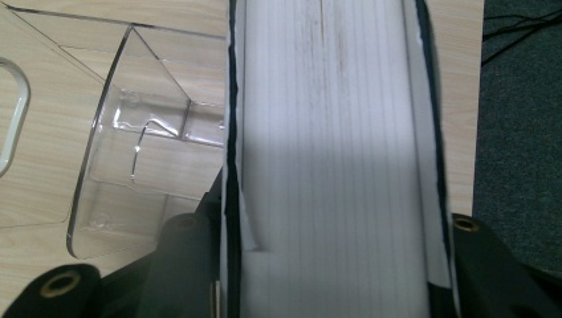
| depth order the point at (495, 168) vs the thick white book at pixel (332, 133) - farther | the point at (495, 168) |
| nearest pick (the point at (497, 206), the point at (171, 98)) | the point at (171, 98) |
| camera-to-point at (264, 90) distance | 7.0cm |
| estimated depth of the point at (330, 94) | 6.9cm |
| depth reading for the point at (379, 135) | 6.7cm |
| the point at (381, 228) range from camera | 6.5cm |
